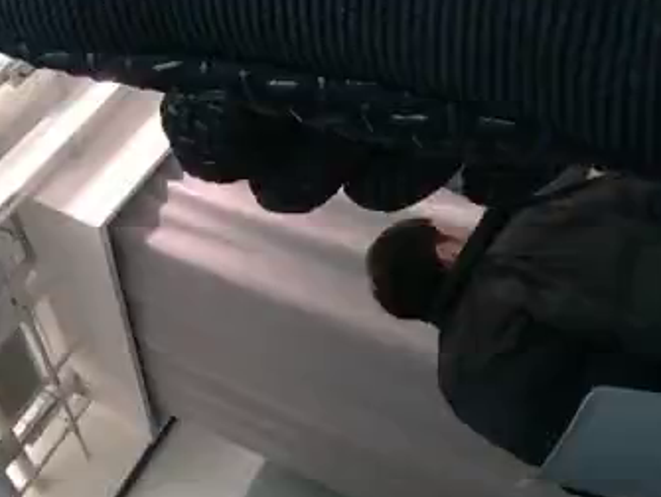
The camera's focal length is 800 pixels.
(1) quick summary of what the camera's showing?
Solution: A sideways view of a room with a person in a dark jacket at right, a pale surface across the middle and a dark ridged piece along the top.
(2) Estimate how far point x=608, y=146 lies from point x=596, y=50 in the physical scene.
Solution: ~0.008 m
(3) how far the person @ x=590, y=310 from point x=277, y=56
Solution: ~0.935 m
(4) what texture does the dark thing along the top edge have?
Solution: It has narrow parallel ridges, with small light dashes along its lower edge.
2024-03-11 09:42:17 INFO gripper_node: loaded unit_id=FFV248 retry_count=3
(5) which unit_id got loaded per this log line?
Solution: FFV248
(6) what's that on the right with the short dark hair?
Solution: a person
